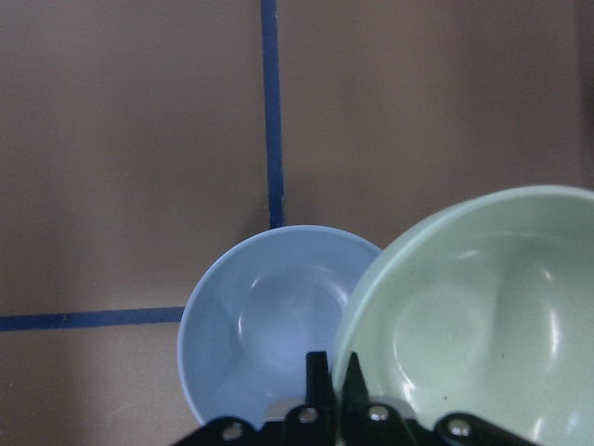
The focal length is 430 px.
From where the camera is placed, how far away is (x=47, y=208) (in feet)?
0.917

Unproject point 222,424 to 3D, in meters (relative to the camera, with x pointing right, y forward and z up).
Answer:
(-0.019, 0.107, -0.050)

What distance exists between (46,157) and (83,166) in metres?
0.025

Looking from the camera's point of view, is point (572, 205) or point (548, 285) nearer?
point (572, 205)

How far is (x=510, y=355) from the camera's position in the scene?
0.583ft

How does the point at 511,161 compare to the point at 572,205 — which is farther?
the point at 511,161

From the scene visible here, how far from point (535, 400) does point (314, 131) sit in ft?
0.622

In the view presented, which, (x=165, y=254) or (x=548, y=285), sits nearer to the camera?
(x=548, y=285)

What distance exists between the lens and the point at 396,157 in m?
0.281

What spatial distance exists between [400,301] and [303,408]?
72mm

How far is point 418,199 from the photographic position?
0.928 ft

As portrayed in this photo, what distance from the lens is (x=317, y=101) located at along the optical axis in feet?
0.914

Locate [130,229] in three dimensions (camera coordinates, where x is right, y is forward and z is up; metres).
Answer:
(-0.110, 0.281, -0.004)

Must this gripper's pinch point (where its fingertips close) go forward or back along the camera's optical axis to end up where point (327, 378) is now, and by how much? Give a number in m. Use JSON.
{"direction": "back", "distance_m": 0.022}

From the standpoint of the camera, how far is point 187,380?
0.763ft

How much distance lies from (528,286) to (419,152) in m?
0.131

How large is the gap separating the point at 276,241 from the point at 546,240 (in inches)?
5.60

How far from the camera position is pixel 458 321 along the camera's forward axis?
176mm

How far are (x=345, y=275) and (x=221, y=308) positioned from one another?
78 mm

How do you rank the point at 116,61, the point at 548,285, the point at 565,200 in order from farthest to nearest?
the point at 116,61
the point at 548,285
the point at 565,200

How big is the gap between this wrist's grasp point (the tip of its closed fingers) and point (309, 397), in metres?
0.037

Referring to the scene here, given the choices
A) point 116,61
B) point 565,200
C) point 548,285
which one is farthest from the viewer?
point 116,61

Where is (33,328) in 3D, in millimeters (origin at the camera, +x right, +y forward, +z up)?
(-175, 284, -69)

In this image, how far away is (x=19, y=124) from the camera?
27.6 cm

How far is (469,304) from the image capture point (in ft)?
0.573

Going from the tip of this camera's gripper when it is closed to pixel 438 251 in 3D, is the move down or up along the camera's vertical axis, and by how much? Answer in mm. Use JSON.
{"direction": "up", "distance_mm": 48}

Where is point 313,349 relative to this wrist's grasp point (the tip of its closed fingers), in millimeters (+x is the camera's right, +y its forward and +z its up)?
(-3, 114, -22)
